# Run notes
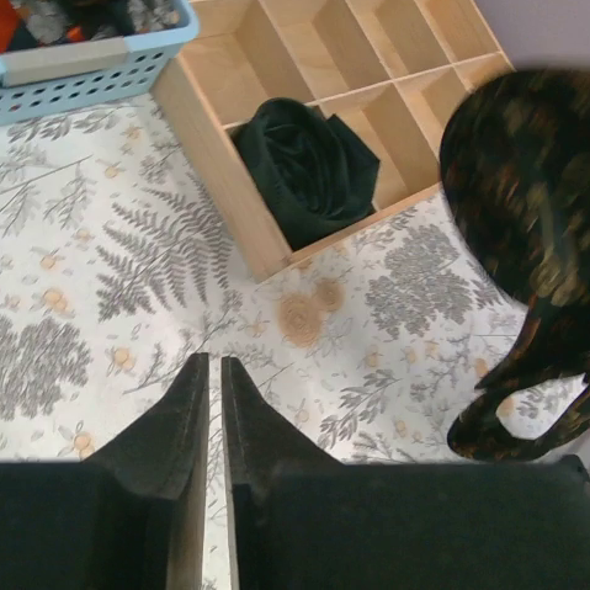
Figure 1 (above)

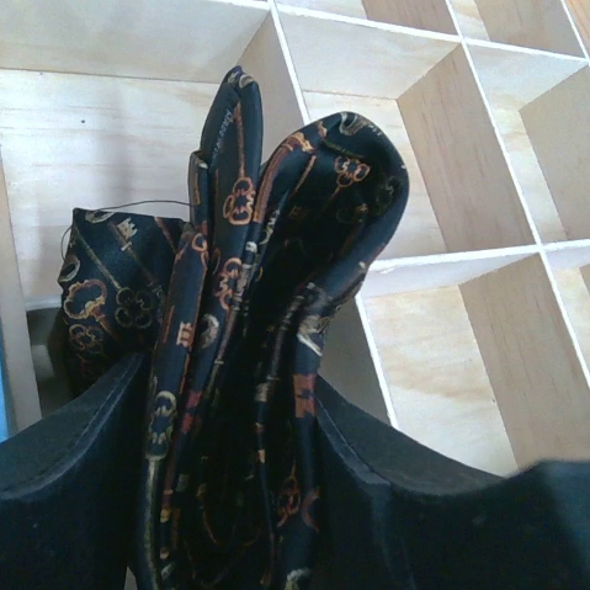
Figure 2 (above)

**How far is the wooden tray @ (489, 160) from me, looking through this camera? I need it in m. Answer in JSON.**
{"value_m": 0.249}

